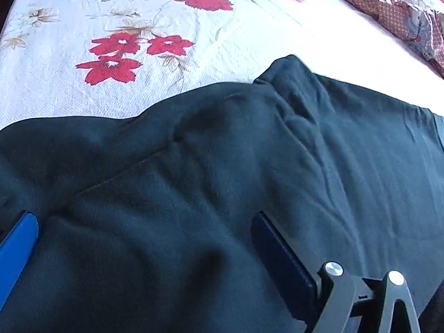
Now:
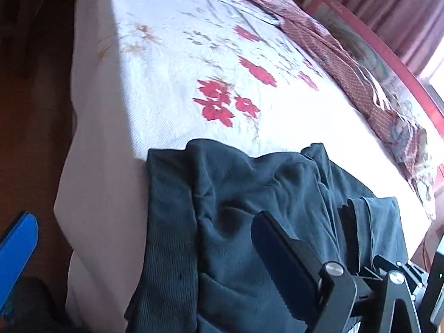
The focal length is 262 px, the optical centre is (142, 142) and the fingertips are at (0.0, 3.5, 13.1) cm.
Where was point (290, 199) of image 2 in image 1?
[205, 164]
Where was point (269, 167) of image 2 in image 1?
[155, 124]
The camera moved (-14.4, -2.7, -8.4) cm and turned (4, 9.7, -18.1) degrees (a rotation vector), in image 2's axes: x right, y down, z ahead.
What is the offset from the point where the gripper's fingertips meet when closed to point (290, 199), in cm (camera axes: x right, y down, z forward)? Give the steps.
In image 1: (205, 164)
Lens distortion: too large to triangulate
Estimated depth ≈ 22.5 cm
Right of the camera ≈ 14.6 cm
Down from the camera ≈ 5.6 cm
Offset = (right, down, depth) − fingertips = (14.6, 5.6, 22.5) − (0.0, 3.5, 13.1) = (14.6, 2.1, 9.4) cm
Between the fingers? no
